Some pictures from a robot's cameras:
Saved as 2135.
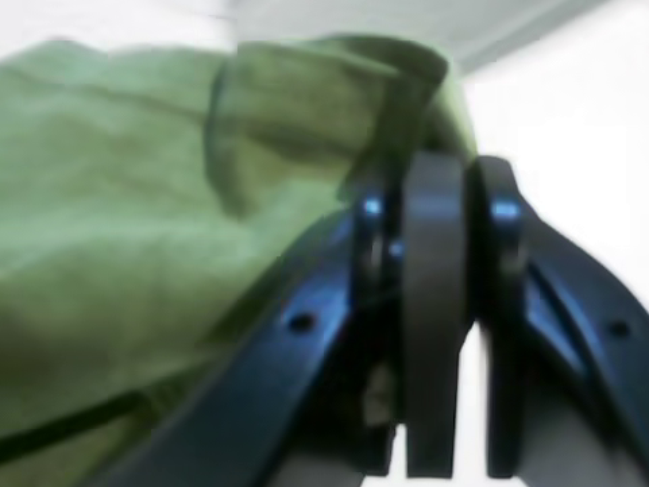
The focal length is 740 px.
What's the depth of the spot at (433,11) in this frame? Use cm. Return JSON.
{"answer_cm": 37}

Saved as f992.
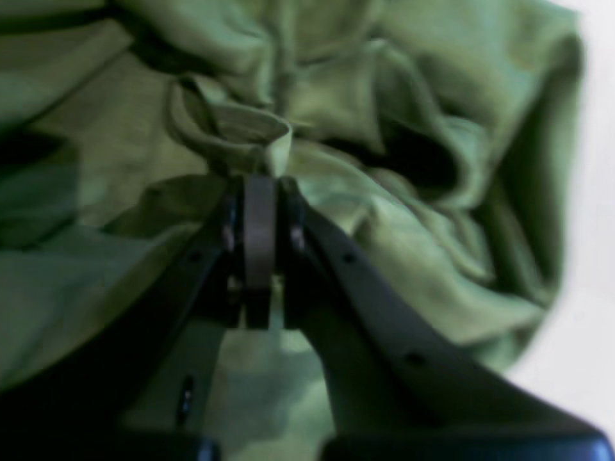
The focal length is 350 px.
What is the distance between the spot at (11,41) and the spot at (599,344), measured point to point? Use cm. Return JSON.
{"answer_cm": 45}

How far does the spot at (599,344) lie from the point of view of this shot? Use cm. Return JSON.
{"answer_cm": 34}

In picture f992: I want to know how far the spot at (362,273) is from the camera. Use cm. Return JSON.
{"answer_cm": 8}

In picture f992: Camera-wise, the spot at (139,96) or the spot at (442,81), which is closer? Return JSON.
{"answer": "spot at (139,96)"}

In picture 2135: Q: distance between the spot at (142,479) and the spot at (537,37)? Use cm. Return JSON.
{"answer_cm": 33}

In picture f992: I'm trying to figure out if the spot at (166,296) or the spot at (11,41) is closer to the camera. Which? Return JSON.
{"answer": "spot at (166,296)"}

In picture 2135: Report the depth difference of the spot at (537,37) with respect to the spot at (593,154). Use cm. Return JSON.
{"answer_cm": -44}

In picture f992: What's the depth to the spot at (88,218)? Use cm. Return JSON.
{"answer_cm": 13}

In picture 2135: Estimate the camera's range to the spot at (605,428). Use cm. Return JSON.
{"answer_cm": 7}

